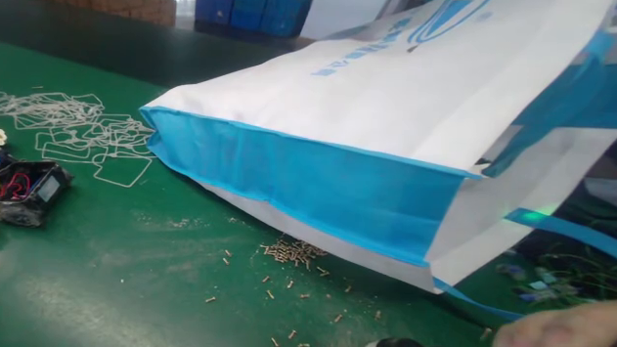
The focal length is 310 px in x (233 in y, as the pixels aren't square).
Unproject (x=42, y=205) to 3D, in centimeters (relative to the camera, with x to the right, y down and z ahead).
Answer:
(-26.8, 4.3, 25.2)

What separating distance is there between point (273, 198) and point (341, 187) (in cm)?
8.1

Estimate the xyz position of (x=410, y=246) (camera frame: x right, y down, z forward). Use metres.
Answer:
(0.065, 0.067, 0.244)

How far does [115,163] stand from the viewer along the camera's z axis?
1.247 feet

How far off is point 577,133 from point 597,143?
28mm

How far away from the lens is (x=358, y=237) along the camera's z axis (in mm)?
260

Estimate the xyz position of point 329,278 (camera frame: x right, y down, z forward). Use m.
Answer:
(0.020, 0.146, 0.340)

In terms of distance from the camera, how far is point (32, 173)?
0.28 metres

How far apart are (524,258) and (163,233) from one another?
0.42 metres

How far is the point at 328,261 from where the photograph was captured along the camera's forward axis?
0.36m

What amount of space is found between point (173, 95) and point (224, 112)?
130 millimetres

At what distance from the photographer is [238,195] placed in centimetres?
34.1

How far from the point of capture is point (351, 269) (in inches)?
14.31

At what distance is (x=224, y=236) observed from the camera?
337 mm

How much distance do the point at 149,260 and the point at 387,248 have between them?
0.21 meters

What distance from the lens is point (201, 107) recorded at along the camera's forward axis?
338 millimetres

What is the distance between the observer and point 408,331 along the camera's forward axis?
319mm
